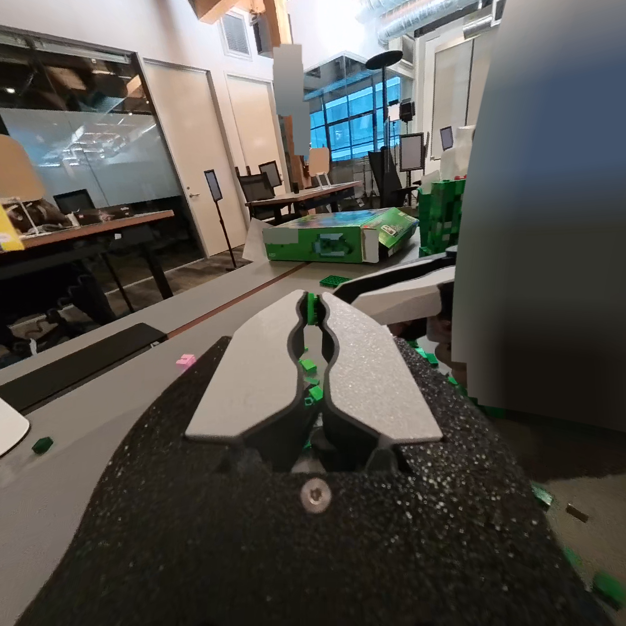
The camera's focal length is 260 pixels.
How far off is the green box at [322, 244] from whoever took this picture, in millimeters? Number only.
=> 573
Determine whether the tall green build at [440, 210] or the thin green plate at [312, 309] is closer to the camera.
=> thin green plate
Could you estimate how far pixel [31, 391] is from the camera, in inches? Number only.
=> 12.4
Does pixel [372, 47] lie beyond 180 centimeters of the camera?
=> yep
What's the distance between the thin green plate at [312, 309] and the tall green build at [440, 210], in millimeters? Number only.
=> 302
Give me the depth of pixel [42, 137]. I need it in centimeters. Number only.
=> 259.6
